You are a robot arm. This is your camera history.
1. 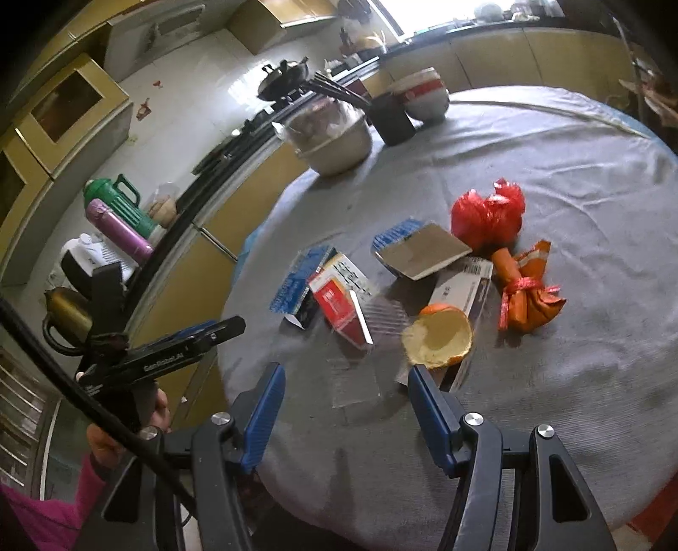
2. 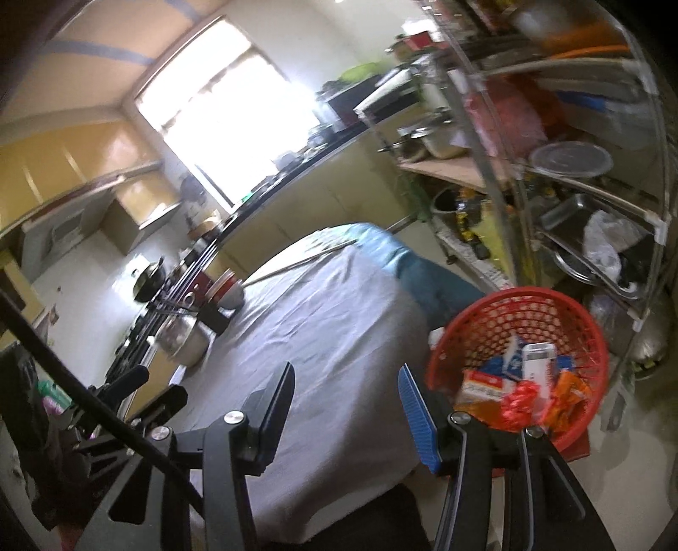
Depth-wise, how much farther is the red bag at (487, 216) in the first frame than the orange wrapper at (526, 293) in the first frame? 3.2 centimeters
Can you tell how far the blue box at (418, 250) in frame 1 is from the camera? 19.6 centimeters
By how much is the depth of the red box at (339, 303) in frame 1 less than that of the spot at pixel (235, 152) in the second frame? 167.8 centimeters
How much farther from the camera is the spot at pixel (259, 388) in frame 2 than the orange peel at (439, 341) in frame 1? 27.0 centimeters
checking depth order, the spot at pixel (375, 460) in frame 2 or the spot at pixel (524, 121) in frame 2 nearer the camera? The spot at pixel (375, 460) in frame 2
